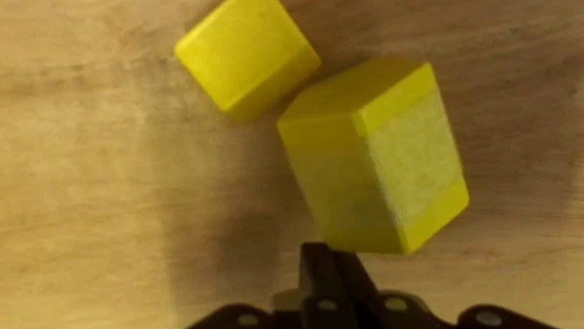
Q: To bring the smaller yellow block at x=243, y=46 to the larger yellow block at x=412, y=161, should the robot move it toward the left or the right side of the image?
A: right
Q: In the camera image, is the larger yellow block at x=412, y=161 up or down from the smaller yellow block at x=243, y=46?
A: down
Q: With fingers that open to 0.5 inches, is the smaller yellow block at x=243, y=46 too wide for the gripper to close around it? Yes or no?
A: yes
